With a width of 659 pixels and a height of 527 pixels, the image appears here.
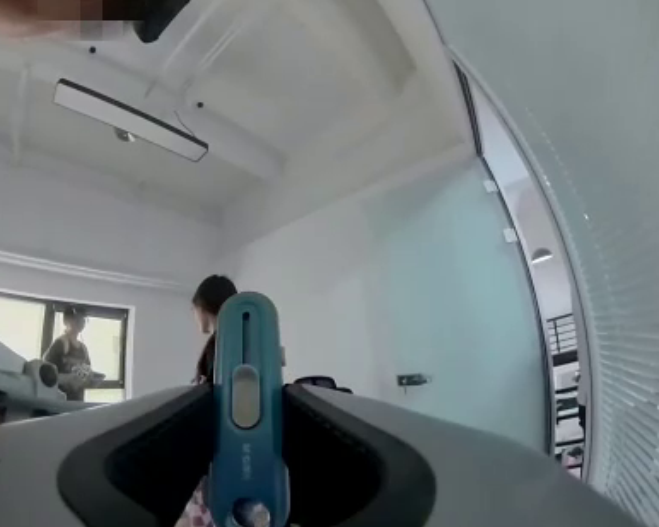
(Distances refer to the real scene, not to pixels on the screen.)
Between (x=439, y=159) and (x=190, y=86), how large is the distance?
198.4 cm

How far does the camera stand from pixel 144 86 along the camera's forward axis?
148.2cm

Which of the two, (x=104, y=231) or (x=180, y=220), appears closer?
(x=104, y=231)

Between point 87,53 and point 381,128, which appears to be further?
point 381,128

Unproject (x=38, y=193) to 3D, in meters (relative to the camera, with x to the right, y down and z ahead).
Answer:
(-2.831, -0.734, 1.477)

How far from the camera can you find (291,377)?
2.298 meters

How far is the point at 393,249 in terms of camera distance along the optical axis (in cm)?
204.8

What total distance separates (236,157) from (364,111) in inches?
54.06

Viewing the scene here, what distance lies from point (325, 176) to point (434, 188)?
1069mm

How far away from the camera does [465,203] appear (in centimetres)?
182.3

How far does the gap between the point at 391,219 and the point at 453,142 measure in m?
0.789

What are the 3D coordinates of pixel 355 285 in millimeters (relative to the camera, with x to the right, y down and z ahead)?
(219, 180, 2159)

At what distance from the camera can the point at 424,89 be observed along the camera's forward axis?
213.2 centimetres

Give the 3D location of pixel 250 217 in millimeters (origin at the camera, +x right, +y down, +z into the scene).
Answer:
(-964, -579, 3051)

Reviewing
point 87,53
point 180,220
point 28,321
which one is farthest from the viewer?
point 180,220

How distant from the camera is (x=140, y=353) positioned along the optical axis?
2.320m

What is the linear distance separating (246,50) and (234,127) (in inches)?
32.20

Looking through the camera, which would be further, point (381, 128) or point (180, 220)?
point (180, 220)

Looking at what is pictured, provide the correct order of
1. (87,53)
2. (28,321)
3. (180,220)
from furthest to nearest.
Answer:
(180,220)
(28,321)
(87,53)

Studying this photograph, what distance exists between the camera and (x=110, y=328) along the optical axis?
2.178m

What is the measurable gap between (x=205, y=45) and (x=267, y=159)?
1.358 metres

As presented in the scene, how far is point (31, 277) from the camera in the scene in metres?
1.458

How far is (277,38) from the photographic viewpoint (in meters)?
1.633
